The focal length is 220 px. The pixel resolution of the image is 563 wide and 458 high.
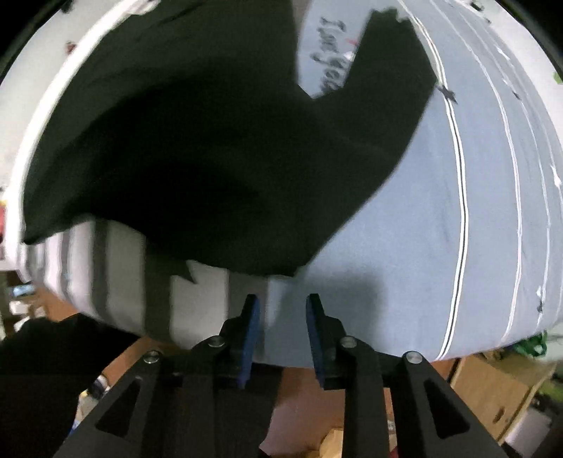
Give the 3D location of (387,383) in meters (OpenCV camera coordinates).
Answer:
(0.043, 0.057, 0.065)

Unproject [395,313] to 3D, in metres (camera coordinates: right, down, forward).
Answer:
(0.113, 0.071, 0.183)

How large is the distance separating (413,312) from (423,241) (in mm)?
73

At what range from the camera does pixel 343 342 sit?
79mm

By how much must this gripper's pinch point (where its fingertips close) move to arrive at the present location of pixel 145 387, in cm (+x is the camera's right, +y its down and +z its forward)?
(-4.8, 1.4, -7.8)

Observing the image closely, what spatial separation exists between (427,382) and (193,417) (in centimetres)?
7.9

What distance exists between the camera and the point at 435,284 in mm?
184

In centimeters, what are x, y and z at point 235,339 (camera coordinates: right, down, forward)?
(-1.9, 4.2, 8.4)

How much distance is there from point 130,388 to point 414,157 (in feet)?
0.943

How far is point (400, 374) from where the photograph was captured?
0.062 meters

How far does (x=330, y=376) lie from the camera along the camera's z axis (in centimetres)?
6.7

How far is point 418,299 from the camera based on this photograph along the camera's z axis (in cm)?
18.3

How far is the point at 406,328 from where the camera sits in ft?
0.595

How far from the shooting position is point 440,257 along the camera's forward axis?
7.31 inches

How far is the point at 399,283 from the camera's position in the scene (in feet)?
0.609

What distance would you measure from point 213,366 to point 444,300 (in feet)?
0.771

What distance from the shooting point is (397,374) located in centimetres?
6.4

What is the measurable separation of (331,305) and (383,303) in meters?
0.052
